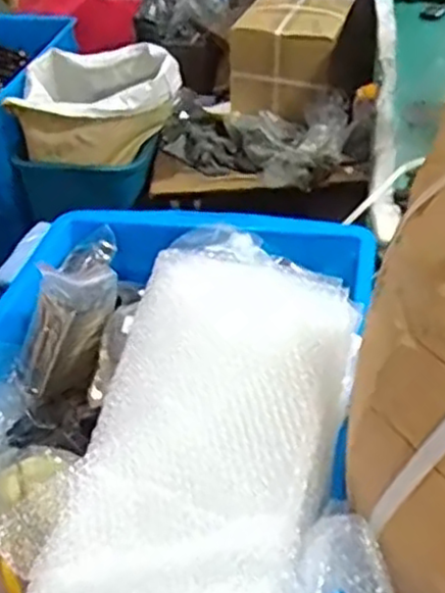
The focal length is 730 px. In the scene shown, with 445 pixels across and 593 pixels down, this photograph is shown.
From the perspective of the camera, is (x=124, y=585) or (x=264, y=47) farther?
(x=264, y=47)

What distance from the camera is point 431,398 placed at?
1.303ft

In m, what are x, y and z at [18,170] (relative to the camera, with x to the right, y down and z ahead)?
(-0.464, -0.286, 1.628)

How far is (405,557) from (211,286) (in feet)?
0.747

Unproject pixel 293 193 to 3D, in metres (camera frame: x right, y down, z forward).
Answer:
(0.151, -0.222, 1.561)

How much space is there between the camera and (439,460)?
1.322ft

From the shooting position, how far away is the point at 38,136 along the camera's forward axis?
1590mm

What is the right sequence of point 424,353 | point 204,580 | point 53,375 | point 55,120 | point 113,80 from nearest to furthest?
1. point 424,353
2. point 204,580
3. point 53,375
4. point 55,120
5. point 113,80

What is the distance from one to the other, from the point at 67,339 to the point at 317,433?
0.313 metres

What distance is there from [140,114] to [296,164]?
0.356 metres

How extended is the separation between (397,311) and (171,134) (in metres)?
1.394

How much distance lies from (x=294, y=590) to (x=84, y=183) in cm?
130.9

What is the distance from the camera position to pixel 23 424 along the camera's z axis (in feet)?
2.317

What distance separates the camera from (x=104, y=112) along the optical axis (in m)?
1.524

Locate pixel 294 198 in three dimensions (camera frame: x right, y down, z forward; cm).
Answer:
(15.4, -21.1, 156.5)

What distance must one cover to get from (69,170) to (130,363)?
116.8cm

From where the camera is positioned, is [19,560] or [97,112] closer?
[19,560]

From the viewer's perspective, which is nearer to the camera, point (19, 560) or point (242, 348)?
point (19, 560)

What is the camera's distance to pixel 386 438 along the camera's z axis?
1.423 feet

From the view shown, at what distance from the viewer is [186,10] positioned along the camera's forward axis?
9.012ft

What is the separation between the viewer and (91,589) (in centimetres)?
46.3

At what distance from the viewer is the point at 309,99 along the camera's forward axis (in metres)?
1.609

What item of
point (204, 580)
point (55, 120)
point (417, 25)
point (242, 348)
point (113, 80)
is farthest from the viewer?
point (113, 80)
